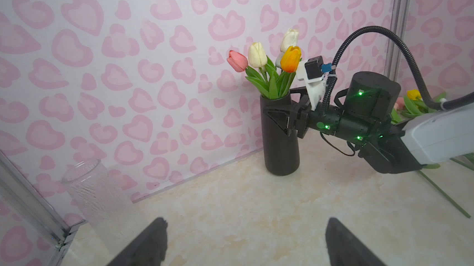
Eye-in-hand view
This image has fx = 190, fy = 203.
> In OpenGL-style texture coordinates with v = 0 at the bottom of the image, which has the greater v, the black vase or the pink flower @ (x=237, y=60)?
the pink flower
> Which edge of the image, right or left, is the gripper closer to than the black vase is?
left
